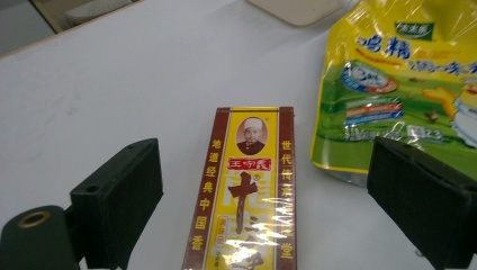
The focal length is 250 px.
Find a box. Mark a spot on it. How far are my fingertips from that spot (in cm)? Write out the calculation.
Where the fingertips would meet: at (259, 151), depth ≈ 11.4 cm
Box: at (248, 197), depth ≈ 14.3 cm
Forward = object depth − fingertip depth = 14.3 − 11.4 = 2.9 cm
Right of the fingertips ≈ -0.4 cm
Down from the fingertips ≈ 2.9 cm
Distance = √(forward² + right² + down²) = √(2.9² + (-0.4)² + 2.9²) = 4.1 cm
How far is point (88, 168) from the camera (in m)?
0.200
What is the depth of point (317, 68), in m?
0.237
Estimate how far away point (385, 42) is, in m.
0.208
